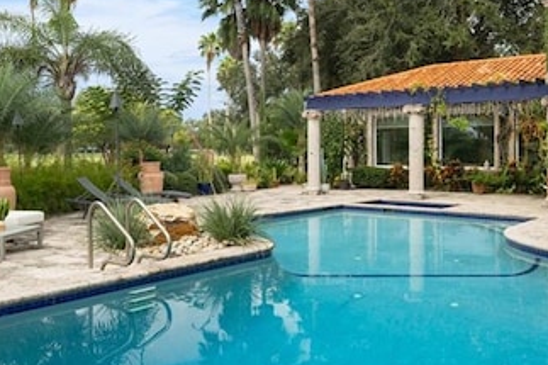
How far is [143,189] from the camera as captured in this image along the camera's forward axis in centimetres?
1639

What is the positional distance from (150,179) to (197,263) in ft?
27.0

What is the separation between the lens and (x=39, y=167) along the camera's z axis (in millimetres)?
14261

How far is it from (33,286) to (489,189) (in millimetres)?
14309

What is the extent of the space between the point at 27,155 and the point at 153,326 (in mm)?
8734

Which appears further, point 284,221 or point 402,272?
point 284,221

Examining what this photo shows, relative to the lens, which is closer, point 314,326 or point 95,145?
point 314,326

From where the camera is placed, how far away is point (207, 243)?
9739 mm

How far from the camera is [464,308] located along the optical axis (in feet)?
24.0

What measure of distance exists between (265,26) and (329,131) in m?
9.70

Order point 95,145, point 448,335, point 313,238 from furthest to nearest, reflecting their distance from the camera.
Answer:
point 95,145 → point 313,238 → point 448,335

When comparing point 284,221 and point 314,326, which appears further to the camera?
point 284,221

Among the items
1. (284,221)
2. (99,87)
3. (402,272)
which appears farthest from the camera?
(99,87)

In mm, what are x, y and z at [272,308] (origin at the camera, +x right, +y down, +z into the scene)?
(-25, 1458, 7435)

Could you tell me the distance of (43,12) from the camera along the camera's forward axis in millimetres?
19152

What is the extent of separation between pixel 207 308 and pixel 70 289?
1574 millimetres

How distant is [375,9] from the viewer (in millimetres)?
26699

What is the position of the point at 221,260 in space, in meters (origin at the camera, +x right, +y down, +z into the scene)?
(-0.75, 1.10, 8.98)

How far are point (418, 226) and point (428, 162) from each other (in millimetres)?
6723

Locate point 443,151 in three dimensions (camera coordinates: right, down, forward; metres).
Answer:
(5.42, -1.00, 20.31)

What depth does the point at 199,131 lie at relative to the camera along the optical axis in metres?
23.3

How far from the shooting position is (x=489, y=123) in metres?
19.3

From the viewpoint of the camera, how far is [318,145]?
18986 mm
